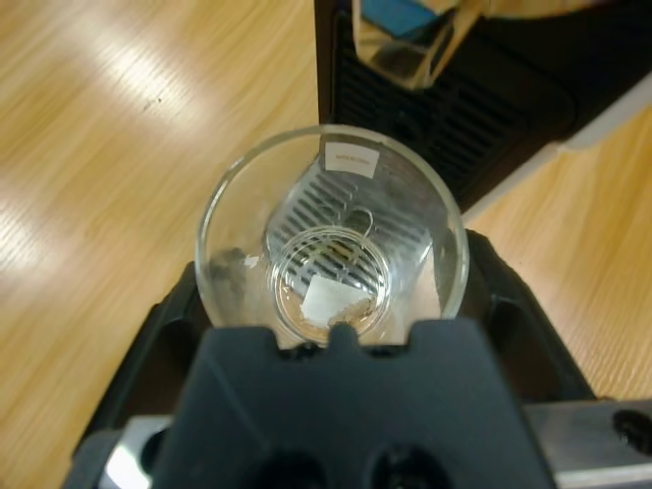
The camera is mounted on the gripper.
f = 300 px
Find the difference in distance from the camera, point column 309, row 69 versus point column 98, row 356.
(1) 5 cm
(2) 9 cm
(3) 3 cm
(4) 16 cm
1

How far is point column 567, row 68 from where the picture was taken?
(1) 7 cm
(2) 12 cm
1

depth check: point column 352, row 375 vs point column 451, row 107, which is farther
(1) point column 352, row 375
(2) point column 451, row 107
2

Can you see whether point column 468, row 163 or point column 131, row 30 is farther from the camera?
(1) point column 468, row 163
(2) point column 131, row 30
2

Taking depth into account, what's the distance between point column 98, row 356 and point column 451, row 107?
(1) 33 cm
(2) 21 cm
2

